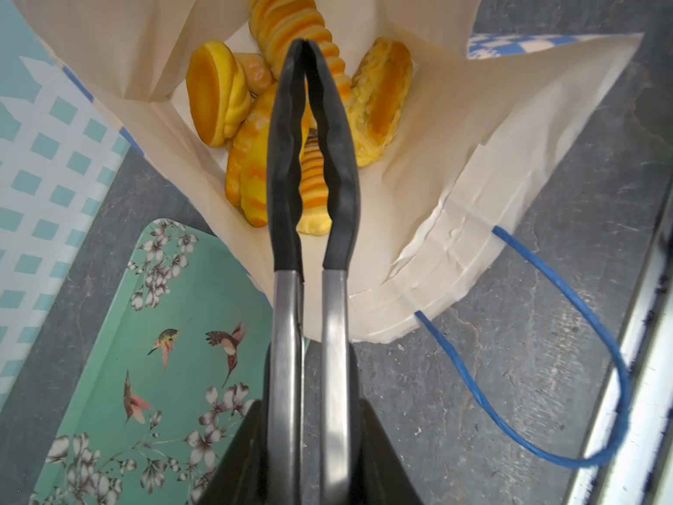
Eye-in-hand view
To set a sponge in the opposite half of the image from the yellow-glazed bun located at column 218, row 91, should the robot put it in the left or right half? right
Would shifting the gripper to the left, as the camera sees it, shrink its sideways misalignment with the yellow-glazed bun? yes
If the image were flipped top to bottom before planning, on which side, left or right, would the floral tray located at column 171, row 377 appear? left
